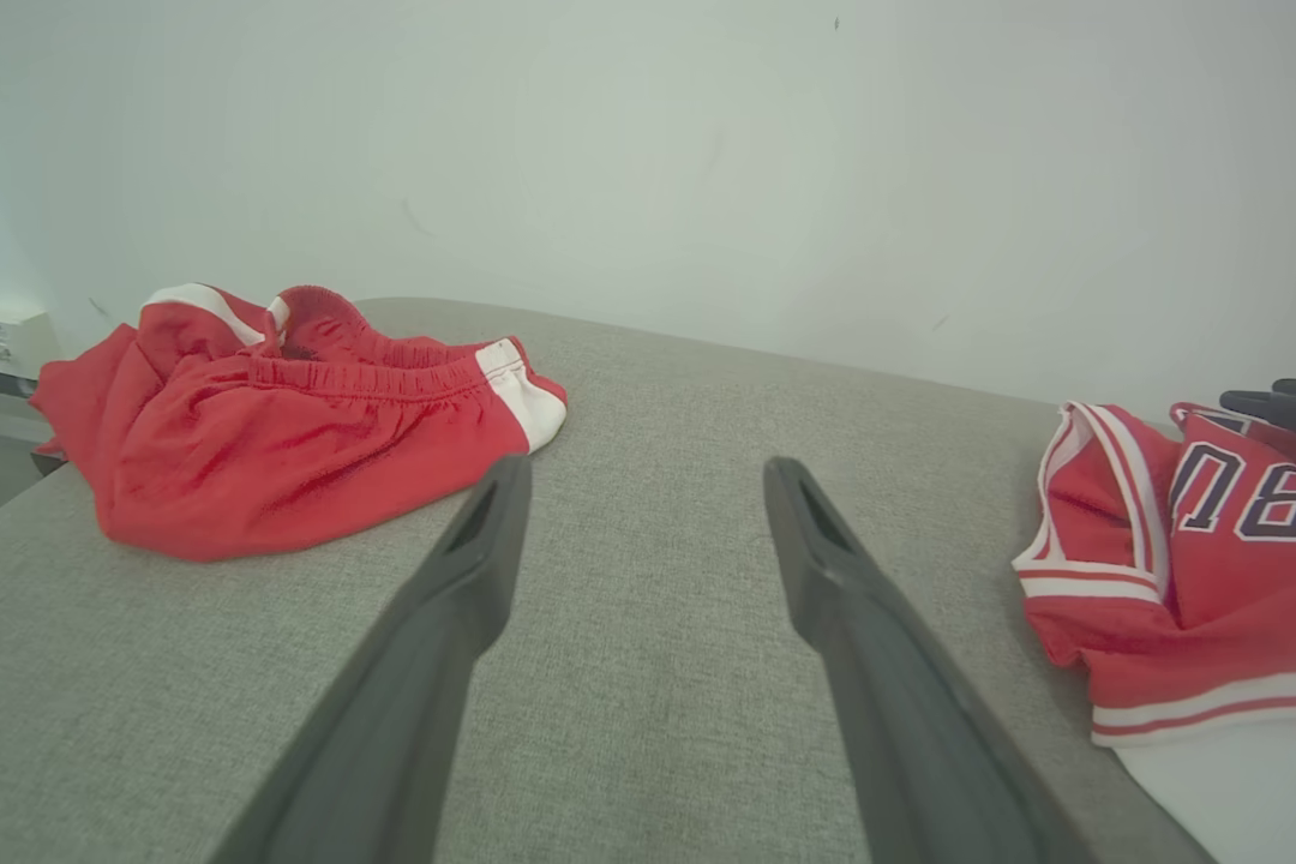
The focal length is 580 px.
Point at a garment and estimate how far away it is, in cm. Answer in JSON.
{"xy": [265, 427], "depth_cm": 25.8}
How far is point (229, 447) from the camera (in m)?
0.249
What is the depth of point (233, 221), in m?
0.654
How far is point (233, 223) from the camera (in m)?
0.655
